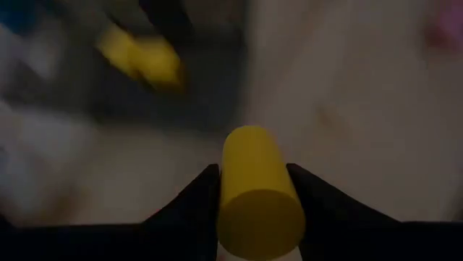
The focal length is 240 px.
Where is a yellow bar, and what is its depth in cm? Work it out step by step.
Location: (257, 191)
Opposite edges: (221, 193), (296, 193)
Span in pixels = 296 - 221 = 75 px
True span ≈ 2.5 cm
Distance = focal length * true span / span in pixels = 240 * 2.5 / 75 = 8.0 cm
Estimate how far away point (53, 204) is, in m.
0.253
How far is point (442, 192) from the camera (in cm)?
21.1
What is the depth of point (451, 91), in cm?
22.7
